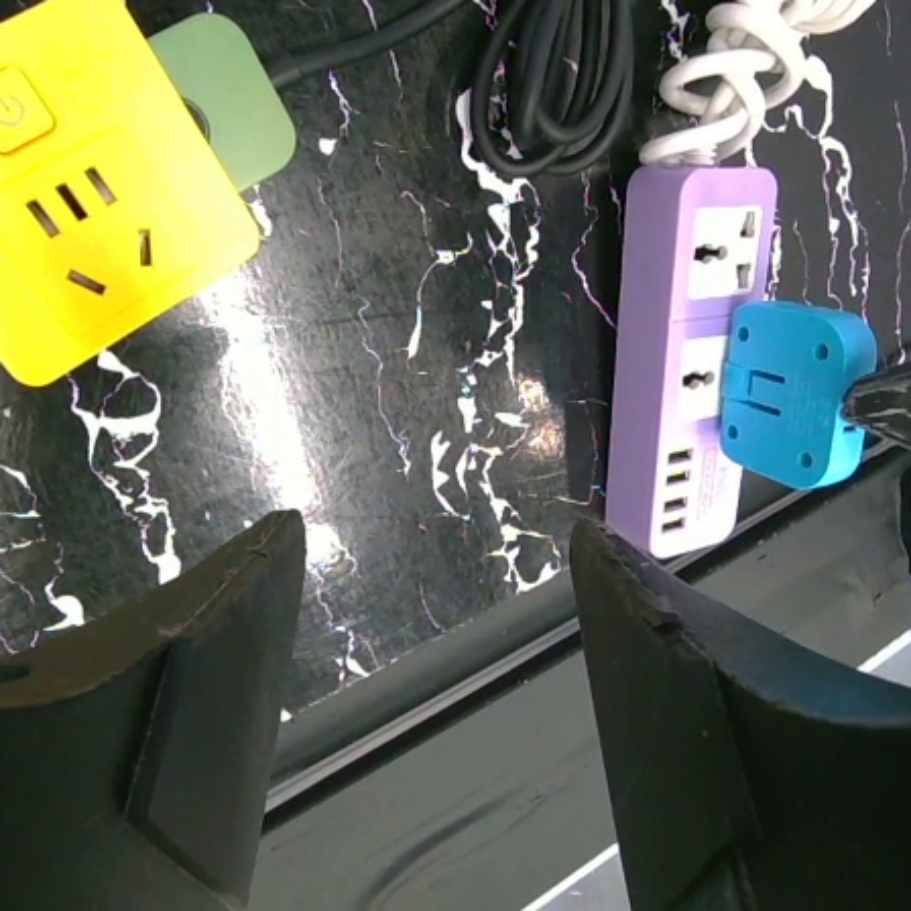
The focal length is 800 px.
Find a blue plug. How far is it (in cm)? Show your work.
Position in the image: (796, 360)
Opposite edges: (781, 483), (810, 309)
Size in pixels = sqrt((810 - 781)**2 + (483 - 309)**2) = 176 px
Actual size ~ 6.5 cm
Depth = focal length * actual size / size in pixels = 800 * 6.5 / 176 = 29.5 cm
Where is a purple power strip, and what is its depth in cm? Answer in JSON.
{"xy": [700, 224], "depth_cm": 29.3}
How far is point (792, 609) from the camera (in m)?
0.431
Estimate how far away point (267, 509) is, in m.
0.284
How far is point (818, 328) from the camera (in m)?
0.275
